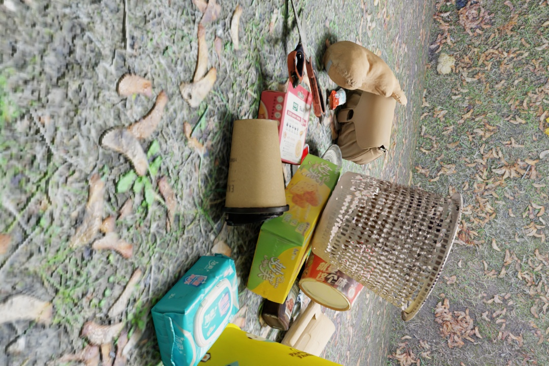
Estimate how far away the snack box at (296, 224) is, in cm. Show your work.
Endpoints: (318, 157), (263, 297)
Physical span ≈ 25.3 cm
Apparent span = sqrt((318 - 263)^2 + (297 - 157)^2) = 150 px
Focal length ≈ 470 px
Depth = focal length * physical span / apparent span = 470 * 25.3 / 150 = 79.3 cm
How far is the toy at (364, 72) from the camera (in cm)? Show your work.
Endpoints: (322, 60), (399, 84)
Physical span ≈ 17.4 cm
Apparent span = sqrt((399 - 322)^2 + (84 - 60)^2) = 81 px
Depth = focal length * physical span / apparent span = 470 * 17.4 / 81 = 101.0 cm
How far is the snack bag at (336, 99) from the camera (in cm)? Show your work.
Endpoints: (339, 86), (330, 109)
Physical span ≈ 5.7 cm
Apparent span = sqrt((339 - 330)^2 + (109 - 86)^2) = 25 px
Depth = focal length * physical span / apparent span = 470 * 5.7 / 25 = 107.2 cm
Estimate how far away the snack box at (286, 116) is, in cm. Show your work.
Endpoints: (291, 82), (280, 158)
Physical span ≈ 12.6 cm
Apparent span = sqrt((291 - 280)^2 + (158 - 82)^2) = 77 px
Depth = focal length * physical span / apparent span = 470 * 12.6 / 77 = 76.9 cm
